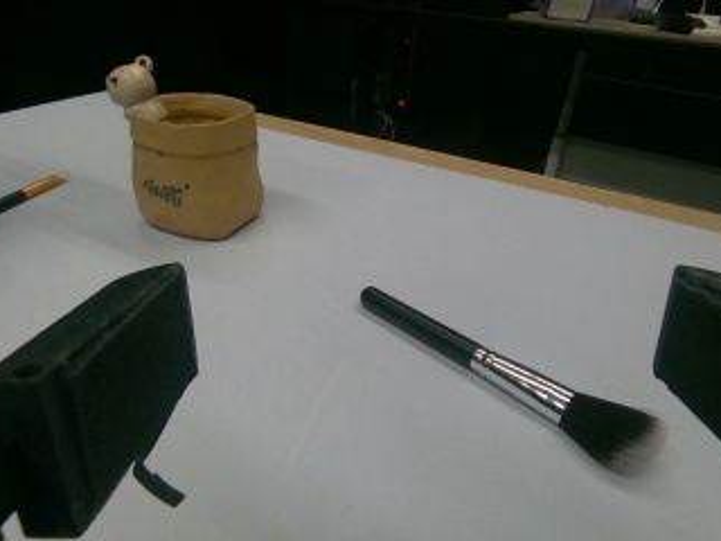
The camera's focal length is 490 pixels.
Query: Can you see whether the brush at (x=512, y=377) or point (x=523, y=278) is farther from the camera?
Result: Point (x=523, y=278).
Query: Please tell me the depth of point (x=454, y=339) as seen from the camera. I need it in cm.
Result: About 23.0 cm.
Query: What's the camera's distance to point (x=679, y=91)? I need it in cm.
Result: About 133.6 cm.
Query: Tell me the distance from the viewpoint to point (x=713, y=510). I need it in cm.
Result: About 17.1 cm.
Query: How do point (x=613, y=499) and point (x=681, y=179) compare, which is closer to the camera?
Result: Point (x=613, y=499).
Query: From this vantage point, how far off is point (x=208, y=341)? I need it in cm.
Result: About 24.5 cm.
